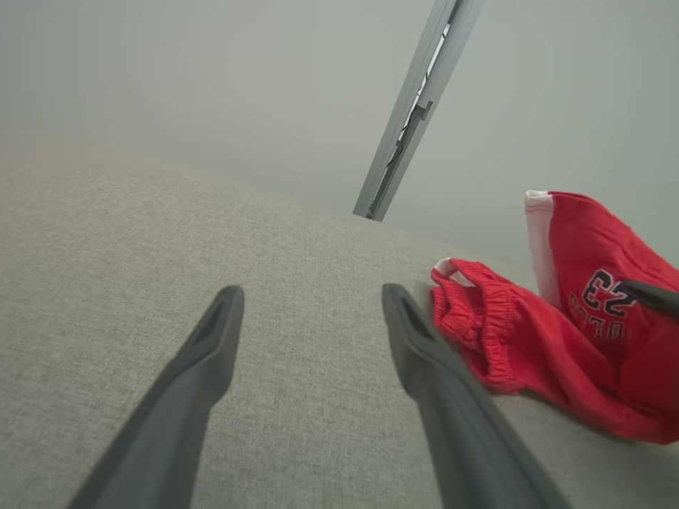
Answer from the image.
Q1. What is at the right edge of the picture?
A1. a red garment with lettering

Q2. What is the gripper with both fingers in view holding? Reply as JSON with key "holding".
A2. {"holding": null}

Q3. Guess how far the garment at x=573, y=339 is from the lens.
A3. 0.250 metres

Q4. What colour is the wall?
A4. The wall is a pale grey-green.

